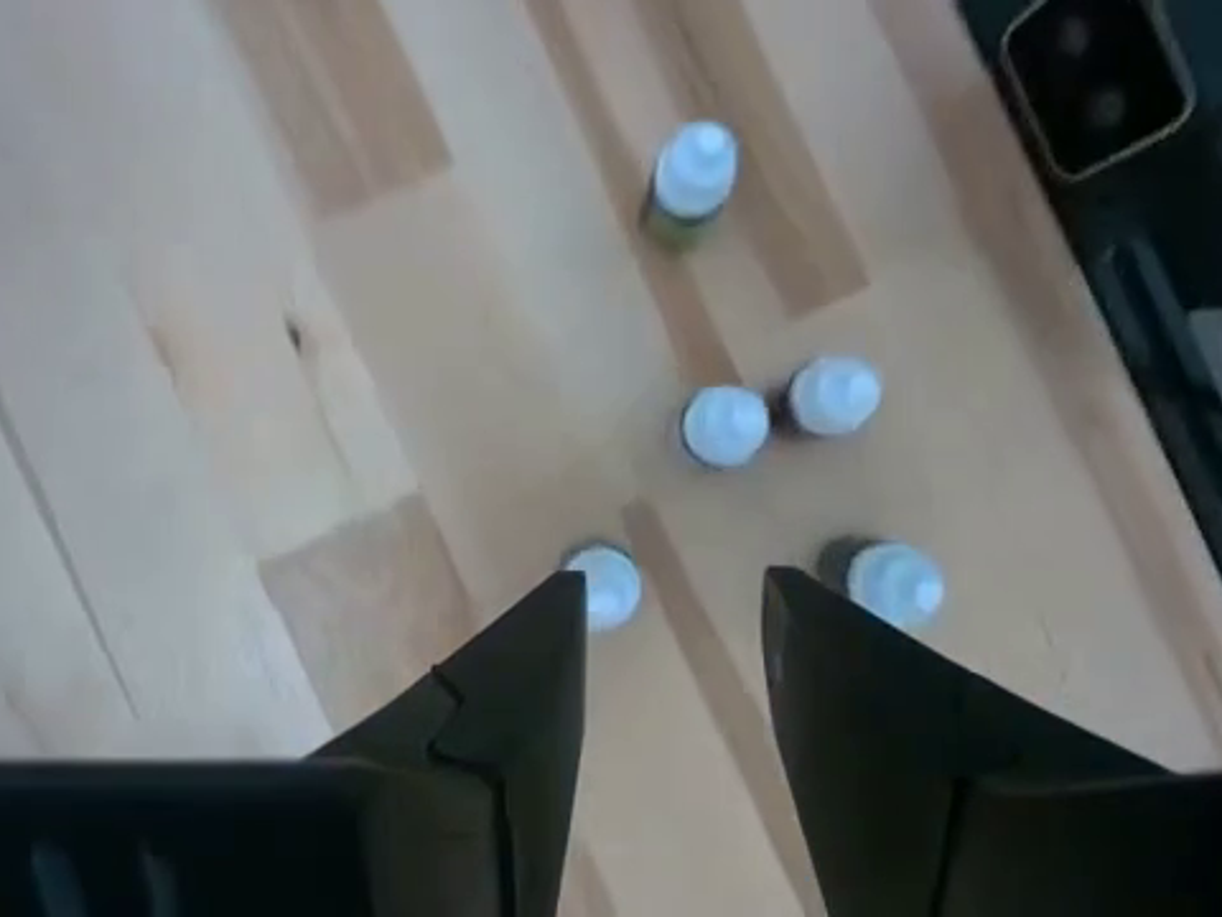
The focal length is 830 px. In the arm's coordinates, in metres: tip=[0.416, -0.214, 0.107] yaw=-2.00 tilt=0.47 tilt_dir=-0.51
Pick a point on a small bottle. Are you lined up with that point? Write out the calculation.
Small bottle: pixel (693, 174)
Where the gripper would land: (643, 592)
Gap right in the image ≈ 0.012 m
Gap up in the image ≈ 0.089 m
Image right, in the arm's axes = (cos(yaw), sin(yaw)) = (cos(-2.00), sin(-2.00)) = (-0.416, -0.909)
Image up, in the arm's axes = (-sin(yaw), cos(yaw)) = (0.909, -0.416)
Move = gap right * image right + gap up * image up = 0.012 * (-0.416, -0.909) + 0.089 * (0.909, -0.416) = (0.076, -0.048) m
New position = tip + move = (0.416, -0.214) + (0.076, -0.048) = (0.492, -0.262) m
Length of the move = sqrt(0.076^2 + (-0.048)^2) = 0.090 m
Lined up (within 0.02 m)? 0.090 >= 0.02, so no
